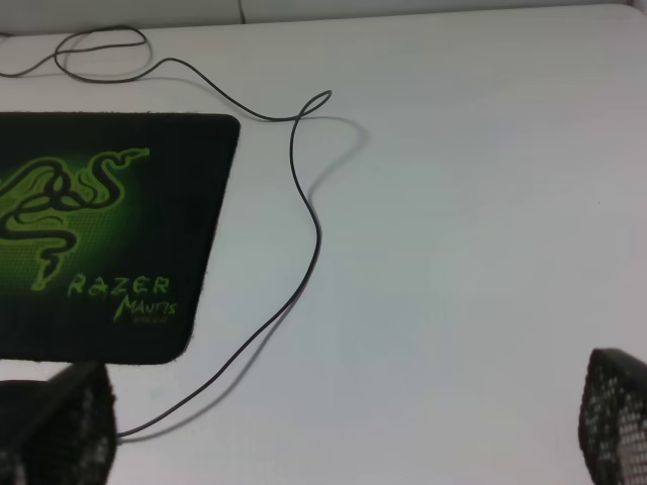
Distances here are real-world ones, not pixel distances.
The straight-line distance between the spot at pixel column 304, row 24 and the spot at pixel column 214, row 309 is 35 centimeters.
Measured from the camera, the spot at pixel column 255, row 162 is 52 centimeters away.
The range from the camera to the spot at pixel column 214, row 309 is 43 centimeters.
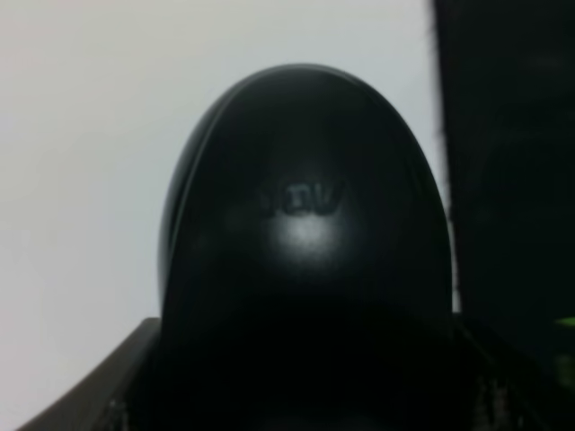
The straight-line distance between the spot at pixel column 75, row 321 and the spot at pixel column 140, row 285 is 3 centimeters.
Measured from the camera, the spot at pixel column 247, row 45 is 15 centimeters away.
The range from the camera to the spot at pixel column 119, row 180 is 17 centimeters.
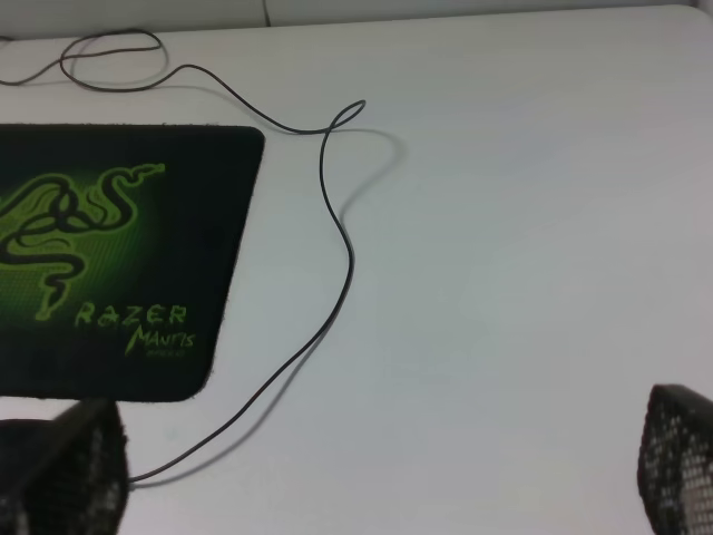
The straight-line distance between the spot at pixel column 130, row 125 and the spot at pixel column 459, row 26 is 31 centimeters.
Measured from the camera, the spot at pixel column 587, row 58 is 59 centimeters away.
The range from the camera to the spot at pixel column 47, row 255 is 48 centimeters.
